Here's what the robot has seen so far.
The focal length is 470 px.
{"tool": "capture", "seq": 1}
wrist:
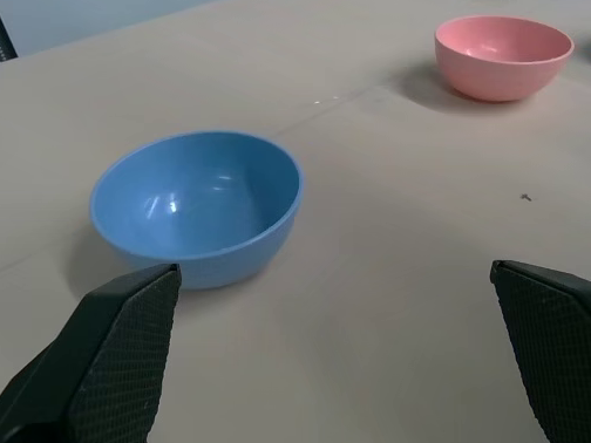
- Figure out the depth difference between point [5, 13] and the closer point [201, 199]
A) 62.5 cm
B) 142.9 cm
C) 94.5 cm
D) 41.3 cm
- D
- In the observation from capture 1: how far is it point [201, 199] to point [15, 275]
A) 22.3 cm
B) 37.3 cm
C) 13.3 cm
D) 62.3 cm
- C
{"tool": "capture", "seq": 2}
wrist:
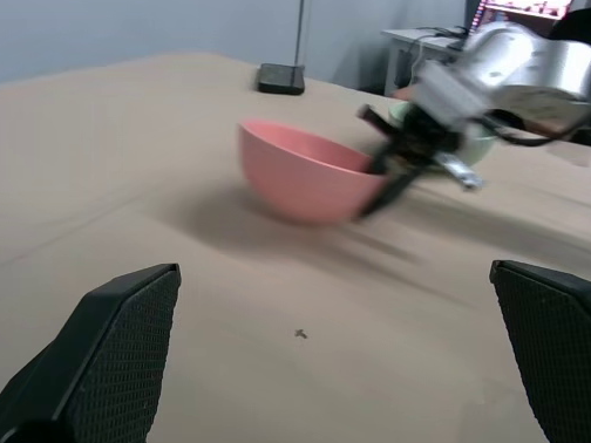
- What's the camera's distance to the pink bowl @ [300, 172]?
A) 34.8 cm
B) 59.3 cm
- A
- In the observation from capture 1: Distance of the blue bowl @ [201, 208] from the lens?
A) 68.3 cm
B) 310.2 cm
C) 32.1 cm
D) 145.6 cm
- C
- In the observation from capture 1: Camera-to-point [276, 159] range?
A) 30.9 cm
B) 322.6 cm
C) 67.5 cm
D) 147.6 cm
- A
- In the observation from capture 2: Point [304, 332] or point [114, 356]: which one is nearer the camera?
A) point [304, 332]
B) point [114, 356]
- B
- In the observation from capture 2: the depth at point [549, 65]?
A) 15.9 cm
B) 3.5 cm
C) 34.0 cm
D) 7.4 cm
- C
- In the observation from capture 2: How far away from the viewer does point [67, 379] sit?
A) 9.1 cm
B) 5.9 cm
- B
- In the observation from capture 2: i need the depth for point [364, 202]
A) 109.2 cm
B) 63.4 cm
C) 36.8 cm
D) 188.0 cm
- C
